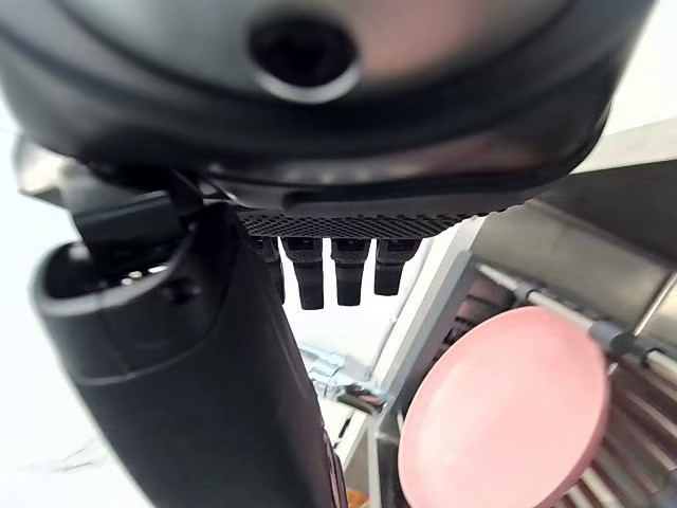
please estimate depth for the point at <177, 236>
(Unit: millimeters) 50 millimeters
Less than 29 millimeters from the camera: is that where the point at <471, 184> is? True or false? false
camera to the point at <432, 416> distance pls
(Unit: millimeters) 353 millimeters
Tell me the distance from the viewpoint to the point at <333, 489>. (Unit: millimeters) 92 millimeters
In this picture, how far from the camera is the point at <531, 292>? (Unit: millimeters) 299 millimeters
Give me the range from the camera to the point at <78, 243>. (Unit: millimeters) 51 millimeters
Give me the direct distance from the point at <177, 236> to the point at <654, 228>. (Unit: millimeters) 275 millimeters
